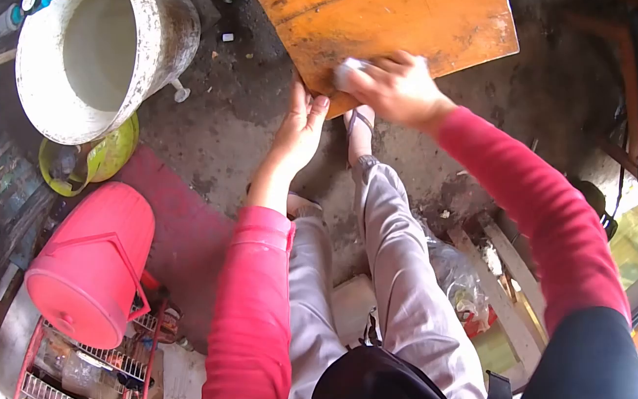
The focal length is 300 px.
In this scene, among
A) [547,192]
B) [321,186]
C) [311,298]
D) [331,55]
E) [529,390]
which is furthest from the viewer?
[321,186]

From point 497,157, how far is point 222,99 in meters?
0.72

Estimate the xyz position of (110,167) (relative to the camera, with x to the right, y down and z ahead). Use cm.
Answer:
(-54.3, -9.3, 64.4)

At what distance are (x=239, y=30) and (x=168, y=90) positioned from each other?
257 mm

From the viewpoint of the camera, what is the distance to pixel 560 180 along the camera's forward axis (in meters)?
0.24

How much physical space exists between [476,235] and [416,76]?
3.435ft

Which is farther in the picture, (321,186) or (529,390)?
(321,186)

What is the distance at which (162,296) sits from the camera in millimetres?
1077

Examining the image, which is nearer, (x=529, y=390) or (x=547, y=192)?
(x=529, y=390)

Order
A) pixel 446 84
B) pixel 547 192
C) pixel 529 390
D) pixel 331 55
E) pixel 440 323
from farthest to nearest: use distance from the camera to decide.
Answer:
pixel 446 84
pixel 440 323
pixel 331 55
pixel 547 192
pixel 529 390

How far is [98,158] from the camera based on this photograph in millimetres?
591

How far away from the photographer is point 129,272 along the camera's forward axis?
68.7cm

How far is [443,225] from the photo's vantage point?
1110mm

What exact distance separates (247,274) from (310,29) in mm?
287

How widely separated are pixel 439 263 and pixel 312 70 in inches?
31.12

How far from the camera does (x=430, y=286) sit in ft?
1.65

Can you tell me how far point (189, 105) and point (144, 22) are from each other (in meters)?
0.48

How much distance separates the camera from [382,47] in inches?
13.25

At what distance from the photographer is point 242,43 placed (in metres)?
0.71

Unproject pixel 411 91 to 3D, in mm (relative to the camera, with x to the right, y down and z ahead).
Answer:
(103, -125, 319)

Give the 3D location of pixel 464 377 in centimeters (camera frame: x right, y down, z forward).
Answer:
(22.2, 27.5, 36.8)

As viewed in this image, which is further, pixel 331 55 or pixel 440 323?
pixel 440 323

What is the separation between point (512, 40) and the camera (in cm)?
32.3
